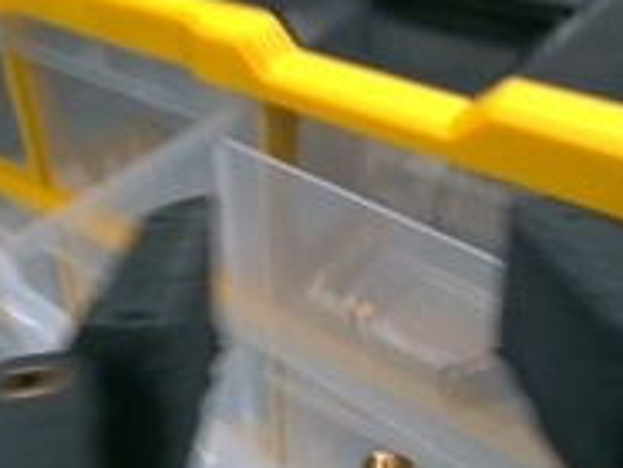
- What's the spatial distance between the drawer at x=378, y=294 and the point at x=38, y=234?
- Approx. 81 millimetres.
- Compared with the drawer at x=378, y=294, is the point at x=298, y=345 closer to the camera? Yes or no?
- No.
- How far back from the lens is the point at x=126, y=230?
- Approx. 174 millimetres.
- Tell me the distance from the camera to the point at x=348, y=372.
- Approx. 207 millimetres.
- In this photo, does the point at x=38, y=234 lie less than 70 millimetres from the point the shot was taken from? Yes or no?
- No.
- From where the camera stands, is the point at x=614, y=304 or the point at x=308, y=42 closer?
- The point at x=614, y=304.
- What's the camera's distance to the point at x=422, y=419?
- Approx. 198 millimetres.
